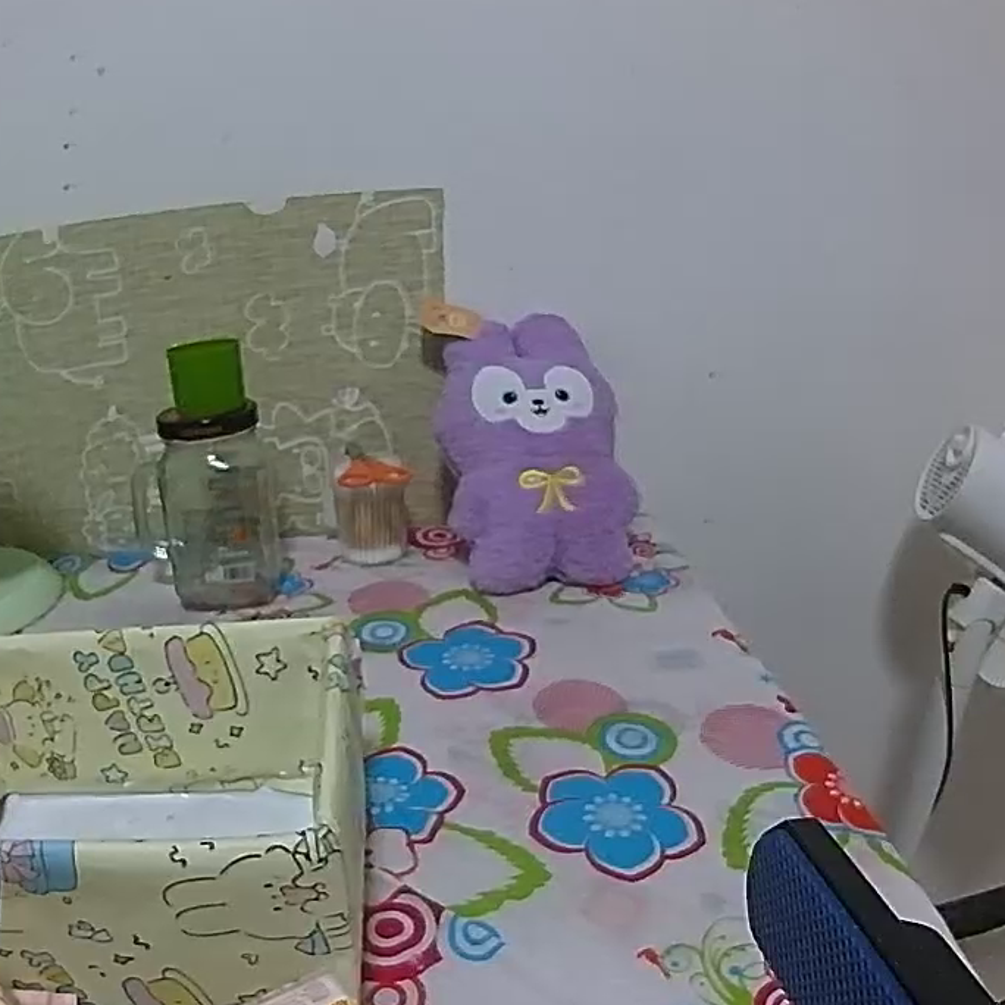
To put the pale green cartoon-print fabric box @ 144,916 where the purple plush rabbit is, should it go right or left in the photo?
right
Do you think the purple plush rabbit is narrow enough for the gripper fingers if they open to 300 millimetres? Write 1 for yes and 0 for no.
1
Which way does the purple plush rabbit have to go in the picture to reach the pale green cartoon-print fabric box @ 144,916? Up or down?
down
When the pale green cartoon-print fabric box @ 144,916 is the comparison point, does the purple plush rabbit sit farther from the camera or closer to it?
farther
